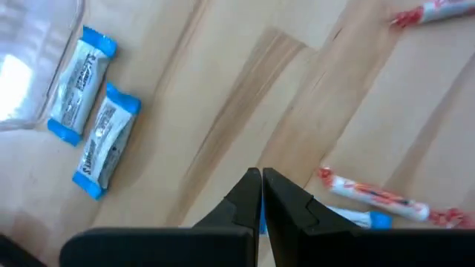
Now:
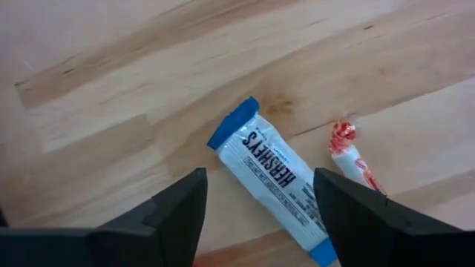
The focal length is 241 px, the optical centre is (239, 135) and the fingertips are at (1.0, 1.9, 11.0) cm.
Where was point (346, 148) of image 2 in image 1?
[333, 182]
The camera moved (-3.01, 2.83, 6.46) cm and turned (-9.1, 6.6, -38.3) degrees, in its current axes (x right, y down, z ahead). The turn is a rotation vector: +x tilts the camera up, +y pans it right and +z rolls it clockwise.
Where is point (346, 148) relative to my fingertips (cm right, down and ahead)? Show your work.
Same point in image 1: (333, 182)
Lens distortion: small
Without the rotation = (333, 182) rotated by (9.1, -6.6, 38.3) degrees = (268, 181)
Shift in x = 268 − 346 = -78 px
Pixels from centre = 268 − 239 = 29 px
Depth = (focal length × move right − pixels from centre × move ahead) / shift = (241 × (-3.01) − 29 × 6.46) / (-78) = (-725.41 − 187.34) / (-78) = -912.75 / (-78) = 11.7 cm
Right of the camera = (x − centre x) × depth / focal length = (346 − 239) × 11.7 / 241 = 5.2 cm
Down from the camera = (y − centre y) × depth / focal length = (148 − 135) × 11.7 / 241 = 0.6 cm
From the fingertips = (right, down, depth) − fingertips = (5.2, 0.6, 11.7) − (1.0, 1.9, 11.0) = (4.2, -1.3, 0.7) cm
Between the fingers? maybe
